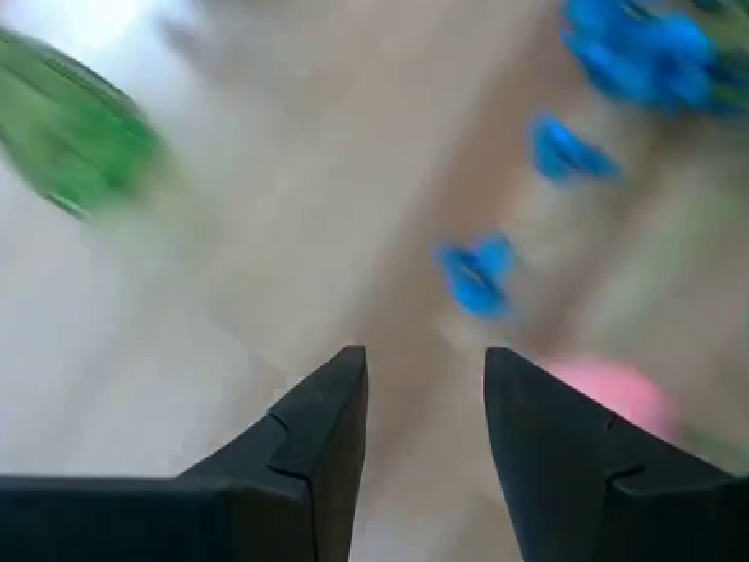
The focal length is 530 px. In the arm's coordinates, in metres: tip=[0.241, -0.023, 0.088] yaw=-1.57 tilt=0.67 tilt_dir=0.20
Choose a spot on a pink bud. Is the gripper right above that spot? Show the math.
Pink bud: at (628, 393)
Where the gripper would land: (451, 412)
Error right in the picture ≈ 0.065 m
Error up in the picture ≈ 0.006 m
Picture right, in the arm's axes = (cos(yaw), sin(yaw)) = (cos(-1.57), sin(-1.57)) = (0.001, -1.000)
Picture up, in the arm's axes = (-sin(yaw), cos(yaw)) = (1.000, 0.001)
Move = error right * picture right + error up * picture up = 0.065 * (0.001, -1.000) + 0.006 * (1.000, 0.001) = (0.006, -0.065) m
Goal = tip + move = (0.241, -0.023) + (0.006, -0.065) = (0.247, -0.088) m
Distance to move = sqrt(0.006^2 + (-0.065)^2) = 0.065 m
Lined up (within 0.02 m)? 0.065 >= 0.02, so no
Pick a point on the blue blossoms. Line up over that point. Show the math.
Blue blossoms: at (643, 56)
Where the gripper would land: (451, 412)
Error right in the picture ≈ 0.079 m
Error up in the picture ≈ 0.130 m
Picture right, in the arm's axes = (cos(yaw), sin(yaw)) = (cos(-1.57), sin(-1.57)) = (0.001, -1.000)
Picture up, in the arm's axes = (-sin(yaw), cos(yaw)) = (1.000, 0.001)
Move = error right * picture right + error up * picture up = 0.079 * (0.001, -1.000) + 0.130 * (1.000, 0.001) = (0.130, -0.079) m
Goal = tip + move = (0.241, -0.023) + (0.130, -0.079) = (0.371, -0.102) m
Distance to move = sqrt(0.130^2 + (-0.079)^2) = 0.152 m
Lined up to begin with (within 0.02 m)? 0.152 >= 0.02, so no
